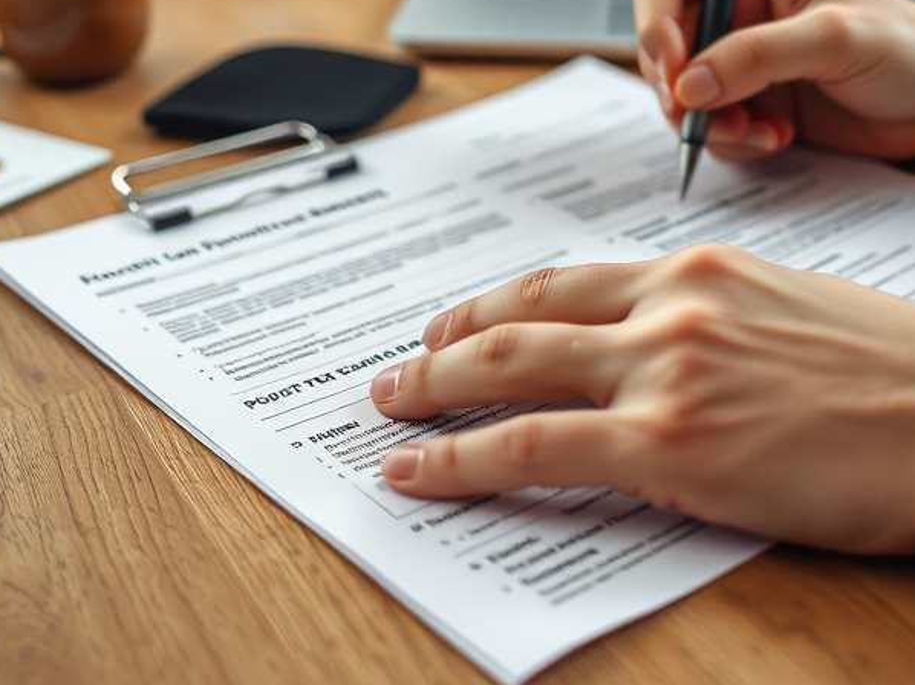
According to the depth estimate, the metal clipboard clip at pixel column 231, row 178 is 0.707 m from the camera.
